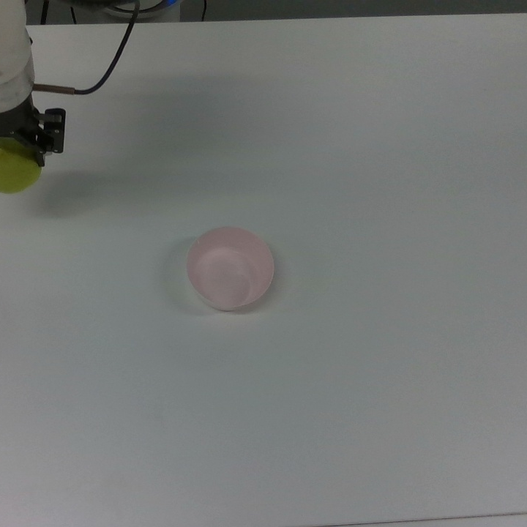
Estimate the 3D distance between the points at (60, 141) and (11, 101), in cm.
12.6
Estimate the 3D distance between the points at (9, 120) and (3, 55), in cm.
10.8
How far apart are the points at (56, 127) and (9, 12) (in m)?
0.203
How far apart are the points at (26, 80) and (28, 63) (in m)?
0.019
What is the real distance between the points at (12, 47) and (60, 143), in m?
0.192
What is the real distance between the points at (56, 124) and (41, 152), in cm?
7.6
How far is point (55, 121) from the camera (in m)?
0.734
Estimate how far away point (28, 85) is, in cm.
64.5
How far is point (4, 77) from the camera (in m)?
0.605
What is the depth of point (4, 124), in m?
0.682
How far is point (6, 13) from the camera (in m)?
0.535
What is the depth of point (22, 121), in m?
0.699
